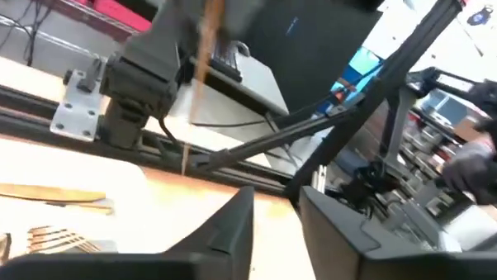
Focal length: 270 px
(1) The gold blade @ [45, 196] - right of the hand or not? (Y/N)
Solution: N
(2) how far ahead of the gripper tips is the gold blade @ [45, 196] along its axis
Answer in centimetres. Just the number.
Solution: 14.4
